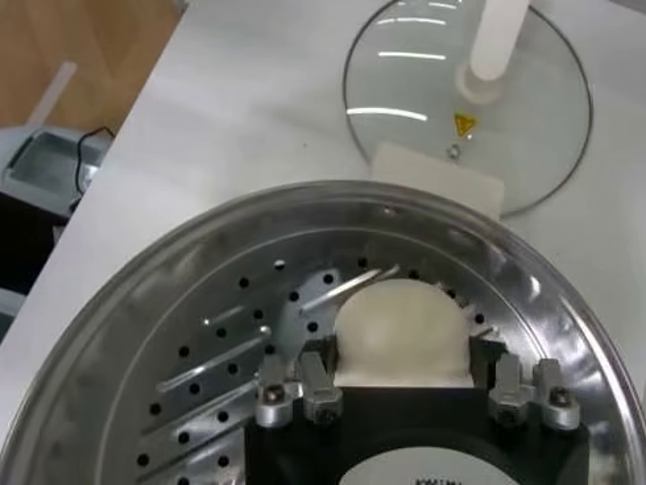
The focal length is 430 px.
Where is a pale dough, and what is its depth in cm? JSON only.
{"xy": [401, 326], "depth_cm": 21.9}
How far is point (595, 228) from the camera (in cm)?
46.4
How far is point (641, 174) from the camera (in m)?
0.483
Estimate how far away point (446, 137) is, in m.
0.472
